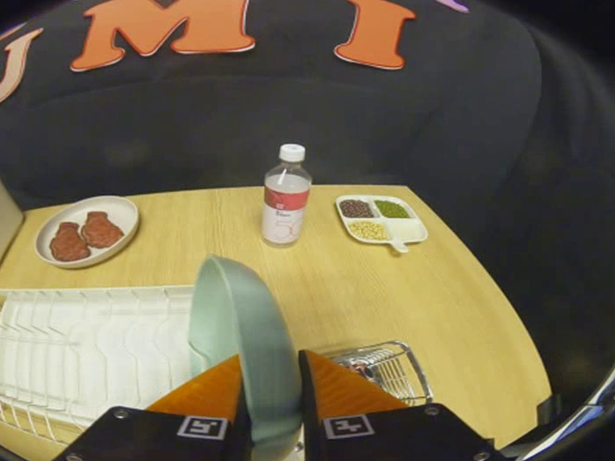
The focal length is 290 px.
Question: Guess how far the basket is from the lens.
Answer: approximately 0.287 metres

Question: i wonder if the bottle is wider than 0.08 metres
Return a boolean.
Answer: false

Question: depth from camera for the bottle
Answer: approximately 0.377 metres

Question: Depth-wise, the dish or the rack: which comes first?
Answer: the rack

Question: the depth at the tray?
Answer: approximately 0.503 metres

